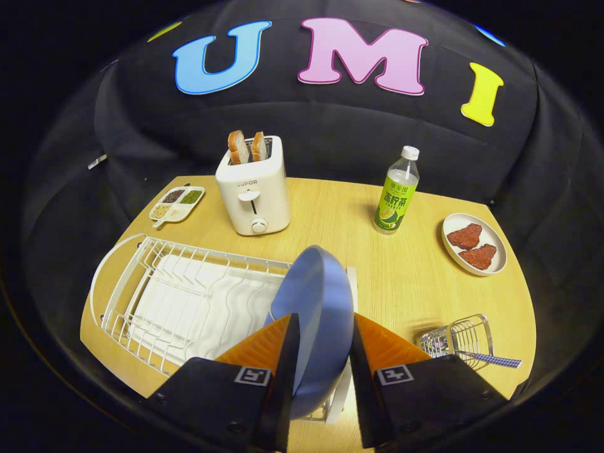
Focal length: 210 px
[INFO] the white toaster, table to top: 16.6 centimeters
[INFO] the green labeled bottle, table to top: 20.6 centimeters
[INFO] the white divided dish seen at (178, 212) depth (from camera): 43.7 centimeters
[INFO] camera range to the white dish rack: 28.0 centimeters
